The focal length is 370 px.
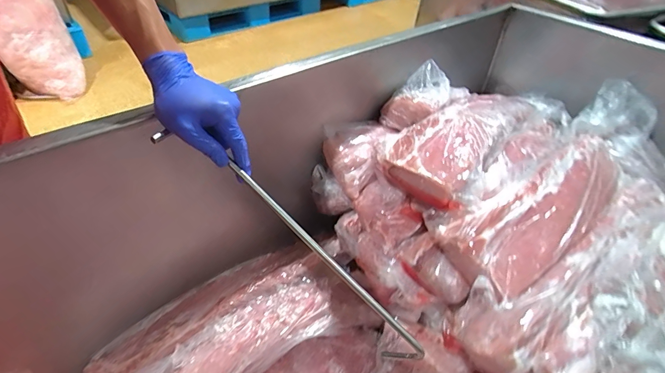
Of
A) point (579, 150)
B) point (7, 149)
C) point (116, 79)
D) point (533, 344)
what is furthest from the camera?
point (116, 79)

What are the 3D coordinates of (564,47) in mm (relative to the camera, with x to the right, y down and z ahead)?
(496, -298, 801)

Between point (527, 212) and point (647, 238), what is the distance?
0.667 feet

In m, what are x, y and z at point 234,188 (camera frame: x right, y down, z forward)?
(-0.221, 0.005, 0.847)

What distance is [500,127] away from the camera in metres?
0.618

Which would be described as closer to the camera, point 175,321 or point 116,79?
point 175,321

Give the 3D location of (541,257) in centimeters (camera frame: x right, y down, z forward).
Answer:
(29.1, 10.0, 52.1)

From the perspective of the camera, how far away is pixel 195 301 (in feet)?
2.246

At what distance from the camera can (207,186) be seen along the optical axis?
841mm

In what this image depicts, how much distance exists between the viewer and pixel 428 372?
651 millimetres

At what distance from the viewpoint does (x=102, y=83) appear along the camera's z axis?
178.7 centimetres

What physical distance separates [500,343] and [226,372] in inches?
16.49

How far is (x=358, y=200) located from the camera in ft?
2.230

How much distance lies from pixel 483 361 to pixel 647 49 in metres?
0.659

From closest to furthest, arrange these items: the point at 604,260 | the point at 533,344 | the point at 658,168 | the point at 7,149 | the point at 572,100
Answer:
the point at 7,149, the point at 533,344, the point at 604,260, the point at 658,168, the point at 572,100

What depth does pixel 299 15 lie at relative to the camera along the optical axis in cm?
253.3

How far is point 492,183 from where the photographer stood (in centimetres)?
59.1

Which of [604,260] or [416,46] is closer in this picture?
[604,260]

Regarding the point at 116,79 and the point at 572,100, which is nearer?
the point at 572,100

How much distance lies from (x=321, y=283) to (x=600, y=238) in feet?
1.547

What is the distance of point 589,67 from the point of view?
0.791m

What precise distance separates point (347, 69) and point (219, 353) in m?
0.579

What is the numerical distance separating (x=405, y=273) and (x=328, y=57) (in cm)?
37.1
